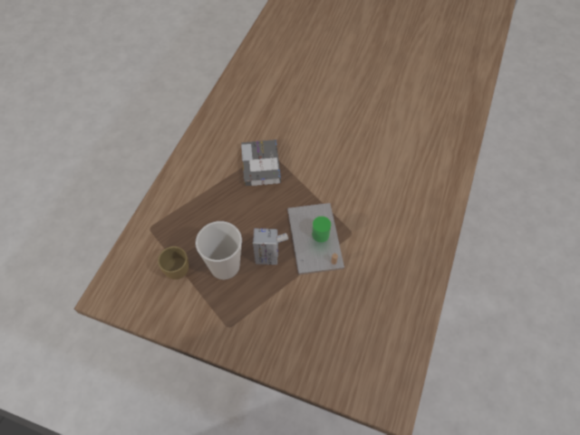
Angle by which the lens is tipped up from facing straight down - 31°
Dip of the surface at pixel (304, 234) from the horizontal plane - 0°
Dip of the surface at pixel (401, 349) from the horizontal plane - 0°
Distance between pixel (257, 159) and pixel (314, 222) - 239 mm
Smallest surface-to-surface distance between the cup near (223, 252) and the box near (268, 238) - 24 mm
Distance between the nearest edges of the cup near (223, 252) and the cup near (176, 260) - 36 mm
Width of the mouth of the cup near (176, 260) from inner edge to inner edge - 55 mm
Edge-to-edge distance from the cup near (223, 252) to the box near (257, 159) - 176 mm
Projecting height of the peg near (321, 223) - 47 mm
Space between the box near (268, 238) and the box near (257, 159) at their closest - 172 mm
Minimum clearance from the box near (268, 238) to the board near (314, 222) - 36 mm
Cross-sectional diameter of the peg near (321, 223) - 40 mm
